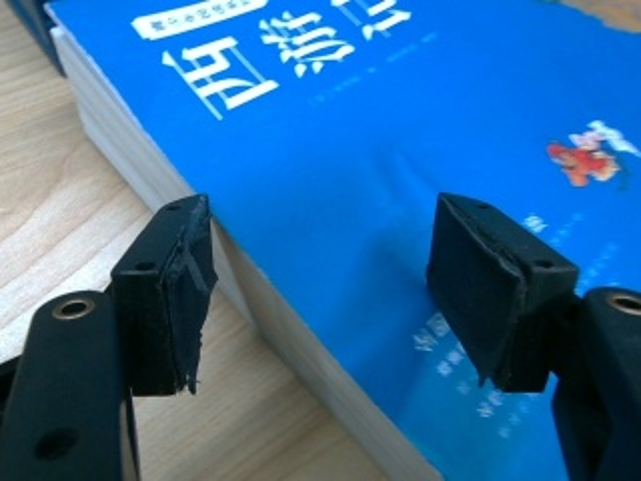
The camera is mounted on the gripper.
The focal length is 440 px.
Question: Looking at this photo, what's the depth of point (x=401, y=79)?
(A) 30.4 centimetres
(B) 14.1 centimetres
Answer: B

Question: I need the actual distance from point (x=613, y=33) to point (x=317, y=157), not the on-screen one.
(A) 14.4 centimetres
(B) 27.7 centimetres
(C) 53.4 centimetres
Answer: A

Question: Point (x=613, y=33): more than 34 centimetres from the lens or not?
(A) No
(B) Yes
Answer: A

Question: What's the z-distance of point (x=29, y=175) from the camera?
(A) 13.8 centimetres
(B) 9.7 centimetres
Answer: A

